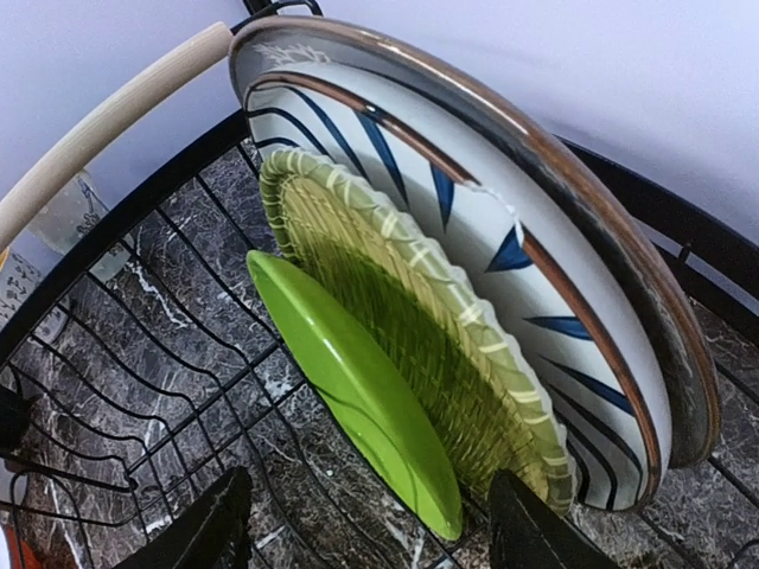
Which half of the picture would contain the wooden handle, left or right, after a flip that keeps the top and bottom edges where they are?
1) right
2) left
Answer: 1
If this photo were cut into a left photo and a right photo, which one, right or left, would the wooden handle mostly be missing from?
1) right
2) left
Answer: 1
